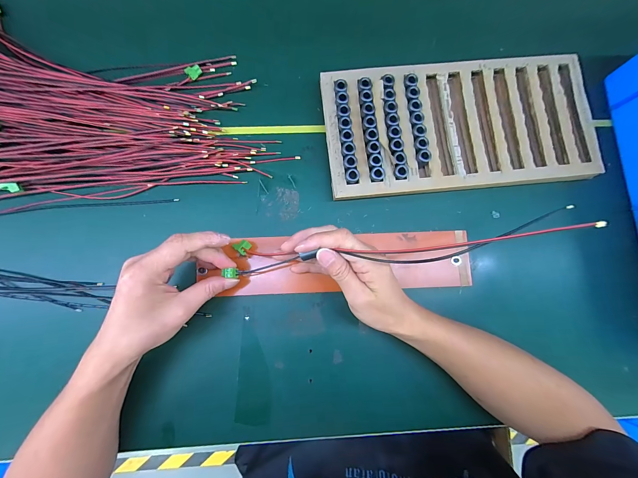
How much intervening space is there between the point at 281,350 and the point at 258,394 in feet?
0.185

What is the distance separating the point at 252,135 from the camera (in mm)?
377

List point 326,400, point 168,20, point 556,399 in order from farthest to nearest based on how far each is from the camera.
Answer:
point 168,20, point 326,400, point 556,399

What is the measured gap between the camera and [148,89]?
36.7cm

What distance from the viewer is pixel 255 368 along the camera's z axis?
1.110 ft

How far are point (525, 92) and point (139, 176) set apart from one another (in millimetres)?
522

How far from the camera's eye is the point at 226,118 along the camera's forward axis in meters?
0.375

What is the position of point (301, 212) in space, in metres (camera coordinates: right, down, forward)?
(-0.023, -0.035, 0.367)

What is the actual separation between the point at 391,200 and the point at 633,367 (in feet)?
1.221

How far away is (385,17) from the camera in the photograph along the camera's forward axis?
393 millimetres

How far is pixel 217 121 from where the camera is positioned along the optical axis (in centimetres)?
37.3

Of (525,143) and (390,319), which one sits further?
(525,143)

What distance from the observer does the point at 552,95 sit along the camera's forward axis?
0.366 metres

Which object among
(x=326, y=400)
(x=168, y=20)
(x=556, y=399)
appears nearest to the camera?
(x=556, y=399)

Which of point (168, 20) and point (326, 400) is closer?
point (326, 400)

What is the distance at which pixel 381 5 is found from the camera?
1.287ft

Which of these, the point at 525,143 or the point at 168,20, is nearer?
the point at 525,143

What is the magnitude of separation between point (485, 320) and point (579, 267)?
0.502 ft

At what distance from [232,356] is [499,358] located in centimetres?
30.3

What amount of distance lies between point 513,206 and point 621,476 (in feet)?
0.918

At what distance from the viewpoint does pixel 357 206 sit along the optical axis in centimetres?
36.8

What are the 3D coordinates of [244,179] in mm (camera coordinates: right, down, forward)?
(-100, -80, 368)

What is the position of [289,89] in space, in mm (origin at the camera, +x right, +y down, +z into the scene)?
(-41, -210, 387)
